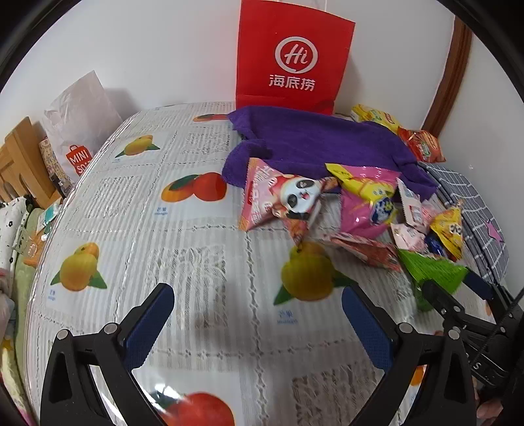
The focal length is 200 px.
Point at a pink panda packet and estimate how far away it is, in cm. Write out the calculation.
Pixel: (271, 194)
Endpoints: (244, 193), (318, 211)
Size in the image = sqrt((318 - 244)^2 + (211 - 193)^2) = 76 px
Real size: about 7.4 cm
Distance from the camera = focal length * real size / size in the image = 200 * 7.4 / 76 = 19.5 cm
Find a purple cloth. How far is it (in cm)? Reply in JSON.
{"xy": [295, 141], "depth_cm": 32.3}
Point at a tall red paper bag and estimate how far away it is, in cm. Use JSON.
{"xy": [288, 77], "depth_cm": 32.1}
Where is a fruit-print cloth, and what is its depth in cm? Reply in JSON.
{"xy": [290, 363], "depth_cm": 12.7}
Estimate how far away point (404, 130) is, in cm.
38.5
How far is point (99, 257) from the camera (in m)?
0.164
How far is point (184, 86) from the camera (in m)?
0.398
